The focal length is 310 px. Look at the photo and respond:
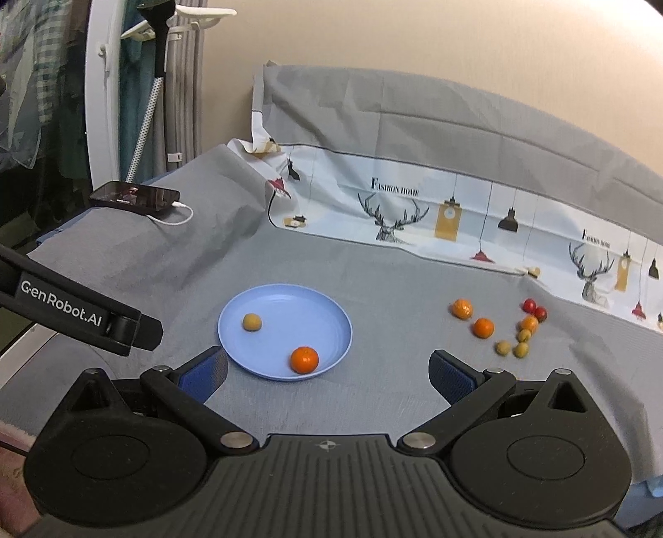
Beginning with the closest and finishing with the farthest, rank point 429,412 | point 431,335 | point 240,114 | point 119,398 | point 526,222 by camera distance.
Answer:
1. point 119,398
2. point 429,412
3. point 431,335
4. point 526,222
5. point 240,114

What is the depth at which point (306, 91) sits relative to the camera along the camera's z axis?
0.73 meters

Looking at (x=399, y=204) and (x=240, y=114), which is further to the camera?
(x=240, y=114)

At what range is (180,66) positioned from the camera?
0.73 m

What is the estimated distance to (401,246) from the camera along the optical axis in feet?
2.40

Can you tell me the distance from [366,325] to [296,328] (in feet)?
0.38

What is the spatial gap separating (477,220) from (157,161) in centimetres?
101.4

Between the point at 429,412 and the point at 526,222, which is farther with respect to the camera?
the point at 526,222

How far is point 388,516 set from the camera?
0.122ft

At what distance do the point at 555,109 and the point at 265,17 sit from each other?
993 mm

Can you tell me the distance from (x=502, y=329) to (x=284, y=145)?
0.68 metres

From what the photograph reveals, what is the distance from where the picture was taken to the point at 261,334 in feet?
1.48

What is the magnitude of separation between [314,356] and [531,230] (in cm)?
66.6

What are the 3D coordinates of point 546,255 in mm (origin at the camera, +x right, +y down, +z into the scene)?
(592, -63, 694)

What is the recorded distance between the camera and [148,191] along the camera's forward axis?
0.44 metres

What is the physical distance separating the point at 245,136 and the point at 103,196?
73.5 cm

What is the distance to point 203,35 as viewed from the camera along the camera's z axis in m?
0.83

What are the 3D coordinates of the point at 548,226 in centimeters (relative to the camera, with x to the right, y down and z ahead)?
(58.1, -13.5, 66.5)

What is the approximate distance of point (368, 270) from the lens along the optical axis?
0.64 metres

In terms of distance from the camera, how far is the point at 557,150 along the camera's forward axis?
600 mm

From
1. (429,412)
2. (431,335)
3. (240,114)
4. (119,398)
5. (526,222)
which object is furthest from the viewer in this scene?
(240,114)

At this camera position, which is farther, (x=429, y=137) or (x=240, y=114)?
(x=240, y=114)

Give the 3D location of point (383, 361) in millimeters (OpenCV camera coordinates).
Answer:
(81, 122, 441)
